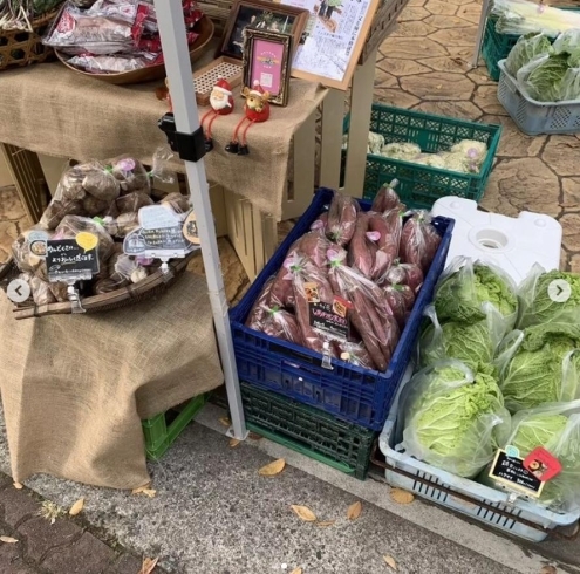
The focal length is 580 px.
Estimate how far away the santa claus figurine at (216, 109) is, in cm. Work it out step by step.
Edges: (228, 81), (205, 149)
Real size ≈ 27.2 cm
Size in pixels = √((228 − 205)² + (149 − 81)²) = 72 px
Depth = focal length × real size ÷ size in pixels = 580 × 27.2 ÷ 72 = 219.1 cm
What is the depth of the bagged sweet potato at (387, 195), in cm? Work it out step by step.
Edges: (397, 179), (372, 210)
Real size ≈ 19.2 cm
Size in pixels = √((397 − 372)² + (210 − 179)²) = 40 px
Depth = focal length × real size ÷ size in pixels = 580 × 19.2 ÷ 40 = 278.4 cm
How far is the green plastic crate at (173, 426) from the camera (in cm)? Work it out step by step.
Edges: (201, 394), (148, 457)
Real size ≈ 36.3 cm
Size in pixels = √((201 − 148)² + (457 − 394)²) = 82 px
Depth = focal length × real size ÷ size in pixels = 580 × 36.3 ÷ 82 = 256.8 cm
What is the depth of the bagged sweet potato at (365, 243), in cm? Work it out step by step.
Edges: (366, 212), (362, 273)
Real size ≈ 26.2 cm
Size in pixels = √((366 − 362)² + (273 − 212)²) = 61 px
Depth = focal length × real size ÷ size in pixels = 580 × 26.2 ÷ 61 = 249.1 cm
